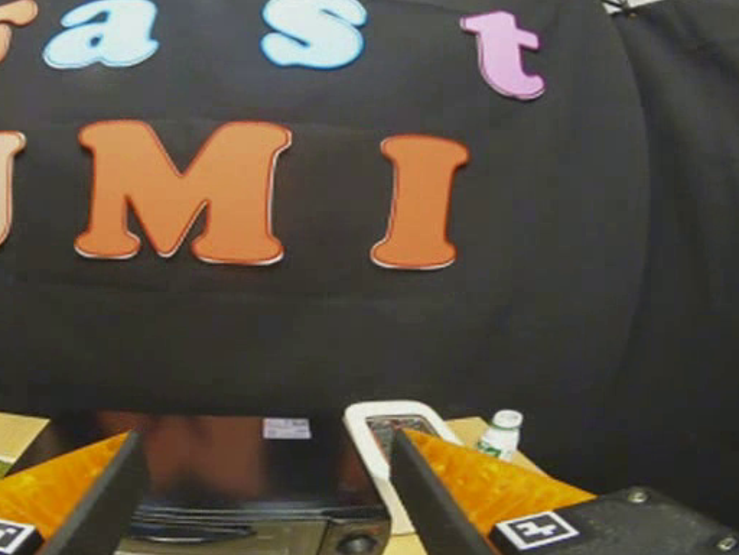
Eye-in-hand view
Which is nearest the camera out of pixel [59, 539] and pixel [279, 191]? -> pixel [59, 539]
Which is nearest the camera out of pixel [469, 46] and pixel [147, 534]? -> pixel [147, 534]
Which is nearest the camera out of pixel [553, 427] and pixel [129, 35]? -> pixel [129, 35]
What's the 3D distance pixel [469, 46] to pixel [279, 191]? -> 0.615 metres
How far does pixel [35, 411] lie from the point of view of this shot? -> 0.875 metres
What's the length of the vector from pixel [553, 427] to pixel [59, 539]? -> 1.240 metres
